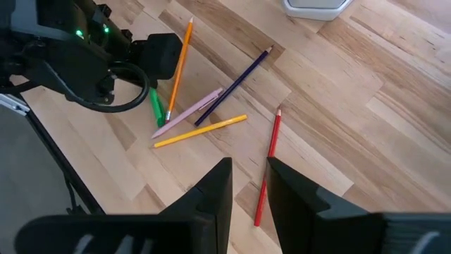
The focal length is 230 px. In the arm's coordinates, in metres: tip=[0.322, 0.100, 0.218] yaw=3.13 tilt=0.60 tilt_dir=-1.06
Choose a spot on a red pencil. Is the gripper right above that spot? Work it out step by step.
Red pencil: at (273, 141)
Where the gripper would land: (288, 163)
Gap right in the image: about -0.020 m
Gap up in the image: about 0.032 m
Image right, in the arm's axes = (cos(yaw), sin(yaw)) = (cos(3.13), sin(3.13)) = (-1.000, 0.012)
Image up, in the arm's axes = (-sin(yaw), cos(yaw)) = (-0.012, -1.000)
Move = gap right * image right + gap up * image up = -0.020 * (-1.000, 0.012) + 0.032 * (-0.012, -1.000) = (0.020, -0.032) m
Goal = tip + move = (0.322, 0.100) + (0.020, -0.032) = (0.342, 0.068) m
Distance to move = sqrt(0.020^2 + (-0.032)^2) = 0.038 m
Lined up (within 0.02 m)? 0.038 >= 0.02, so no
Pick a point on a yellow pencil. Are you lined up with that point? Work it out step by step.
Yellow pencil: at (201, 131)
Where the gripper would land: (288, 163)
Gap right in the image: about -0.132 m
Gap up in the image: about 0.049 m
Image right, in the arm's axes = (cos(yaw), sin(yaw)) = (cos(3.13), sin(3.13)) = (-1.000, 0.012)
Image up, in the arm's axes = (-sin(yaw), cos(yaw)) = (-0.012, -1.000)
Move = gap right * image right + gap up * image up = -0.132 * (-1.000, 0.012) + 0.049 * (-0.012, -1.000) = (0.131, -0.051) m
Goal = tip + move = (0.322, 0.100) + (0.131, -0.051) = (0.453, 0.049) m
Distance to move = sqrt(0.131^2 + (-0.051)^2) = 0.141 m
Lined up (within 0.02 m)? 0.141 >= 0.02, so no
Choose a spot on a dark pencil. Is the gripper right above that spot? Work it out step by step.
Dark pencil: at (234, 85)
Where the gripper would land: (288, 163)
Gap right in the image: about -0.078 m
Gap up in the image: about 0.119 m
Image right, in the arm's axes = (cos(yaw), sin(yaw)) = (cos(3.13), sin(3.13)) = (-1.000, 0.012)
Image up, in the arm's axes = (-sin(yaw), cos(yaw)) = (-0.012, -1.000)
Move = gap right * image right + gap up * image up = -0.078 * (-1.000, 0.012) + 0.119 * (-0.012, -1.000) = (0.077, -0.120) m
Goal = tip + move = (0.322, 0.100) + (0.077, -0.120) = (0.399, -0.020) m
Distance to move = sqrt(0.077^2 + (-0.120)^2) = 0.143 m
Lined up (within 0.02 m)? 0.143 >= 0.02, so no
